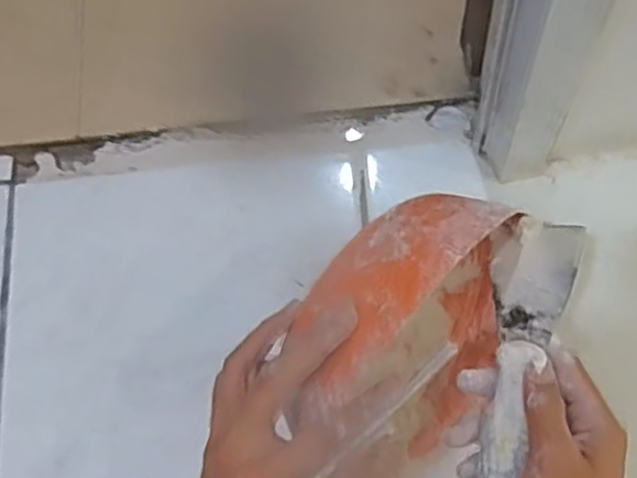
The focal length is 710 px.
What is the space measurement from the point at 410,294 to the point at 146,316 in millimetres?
294

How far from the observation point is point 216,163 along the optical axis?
2.078 ft

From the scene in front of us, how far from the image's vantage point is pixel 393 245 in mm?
398

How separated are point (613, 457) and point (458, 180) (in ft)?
0.926

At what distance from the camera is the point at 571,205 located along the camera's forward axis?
564 millimetres

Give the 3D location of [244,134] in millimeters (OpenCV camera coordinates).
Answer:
(-62, -92, 639)

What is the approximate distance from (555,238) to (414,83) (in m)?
0.227

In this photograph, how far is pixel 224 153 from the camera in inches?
24.99

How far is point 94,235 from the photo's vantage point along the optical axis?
0.620m

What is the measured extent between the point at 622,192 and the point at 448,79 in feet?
0.584

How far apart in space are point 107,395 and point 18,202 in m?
0.191

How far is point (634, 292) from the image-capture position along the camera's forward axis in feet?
1.785

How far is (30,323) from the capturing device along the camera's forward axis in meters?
0.601

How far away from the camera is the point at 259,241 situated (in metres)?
0.613

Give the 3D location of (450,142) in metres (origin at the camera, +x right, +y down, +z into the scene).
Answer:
(0.116, -0.083, 0.601)

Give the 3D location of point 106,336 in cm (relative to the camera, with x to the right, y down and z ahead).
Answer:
(-16.5, 7.8, 58.8)

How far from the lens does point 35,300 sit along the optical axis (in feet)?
1.992

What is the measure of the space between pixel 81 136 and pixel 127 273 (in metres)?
0.132
